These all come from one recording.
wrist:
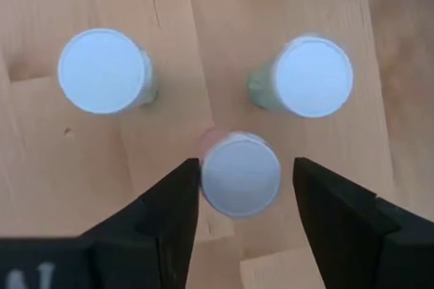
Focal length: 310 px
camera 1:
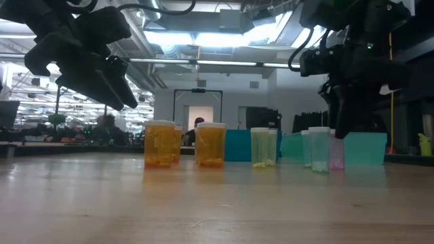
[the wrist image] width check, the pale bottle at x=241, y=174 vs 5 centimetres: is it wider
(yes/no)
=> no
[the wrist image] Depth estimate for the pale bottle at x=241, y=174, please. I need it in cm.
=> about 9.5 centimetres
